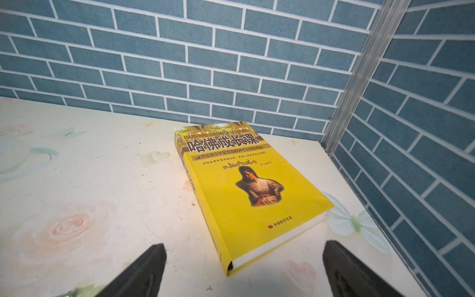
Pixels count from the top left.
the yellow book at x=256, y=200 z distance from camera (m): 0.231
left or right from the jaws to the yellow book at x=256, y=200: right
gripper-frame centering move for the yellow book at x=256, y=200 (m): right by 0.022 and down by 0.069
